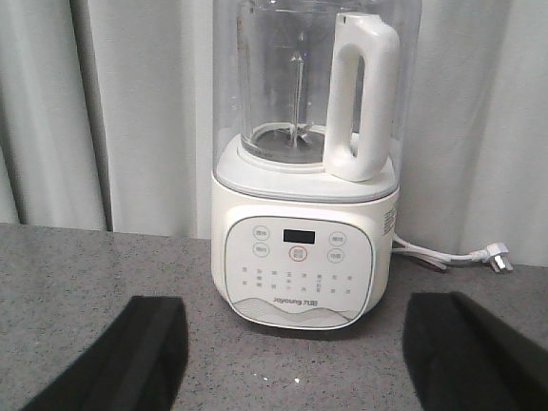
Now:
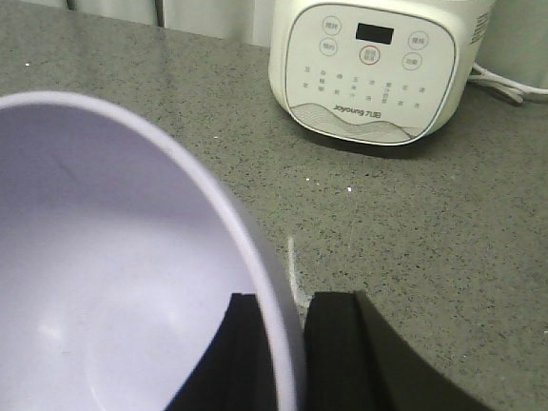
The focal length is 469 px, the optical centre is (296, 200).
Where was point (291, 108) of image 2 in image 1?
[233, 304]
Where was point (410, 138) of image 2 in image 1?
[348, 321]
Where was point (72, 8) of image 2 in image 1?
[23, 221]
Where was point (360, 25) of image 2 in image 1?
[285, 231]
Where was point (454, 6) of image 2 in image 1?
[362, 209]
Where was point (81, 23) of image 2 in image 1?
[31, 236]
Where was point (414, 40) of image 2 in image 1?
[334, 239]
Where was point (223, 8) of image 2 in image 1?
[167, 210]
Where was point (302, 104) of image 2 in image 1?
[243, 299]
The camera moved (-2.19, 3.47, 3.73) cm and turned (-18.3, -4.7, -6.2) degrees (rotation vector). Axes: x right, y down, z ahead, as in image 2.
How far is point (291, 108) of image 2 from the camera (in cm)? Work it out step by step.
Match in image 1: (233, 304)
Lens distortion: small
Without the rotation = (233, 304) rotated by (18.3, 4.7, 6.2) degrees = (270, 147)
Disparity in y = 147 - 108 = 39 px
Pixels from centre = 147 - 200 = -53 px
Depth = (focal length * move down - pixels from centre * move ahead) / disparity = (469 * 3.47 - (-53) * 3.73) / 39 = (1627.43 - (-197.69)) / 39 = 1825.12 / 39 = 46.8 cm
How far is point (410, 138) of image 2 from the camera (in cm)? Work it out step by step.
Match in image 1: (348, 321)
Lens distortion: small
Without the rotation = (348, 321) rotated by (18.3, 4.7, 6.2) degrees = (380, 176)
Disparity in y = 176 - 138 = 38 px
Pixels from centre = 176 - 200 = -24 px
Depth = (focal length * move down - pixels from centre * move ahead) / disparity = (469 * 3.47 - (-24) * 3.73) / 38 = (1627.43 - (-89.52)) / 38 = 1716.95 / 38 = 45.2 cm
